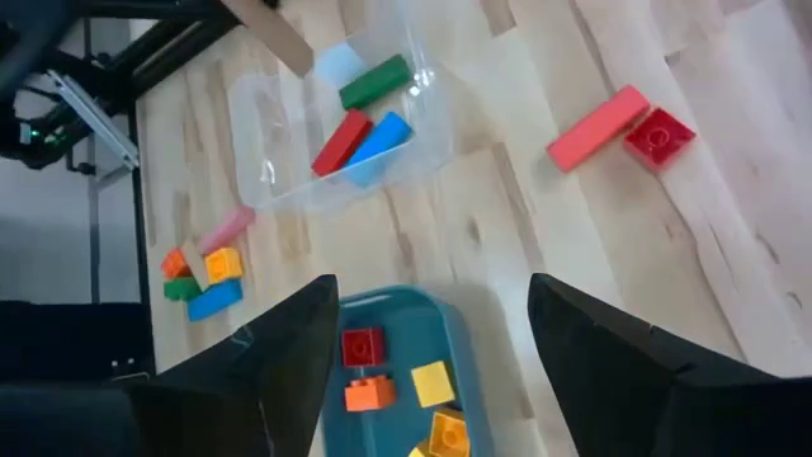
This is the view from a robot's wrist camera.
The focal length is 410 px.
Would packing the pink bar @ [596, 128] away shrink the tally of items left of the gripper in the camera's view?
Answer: No
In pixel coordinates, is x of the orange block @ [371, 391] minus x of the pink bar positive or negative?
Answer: Negative
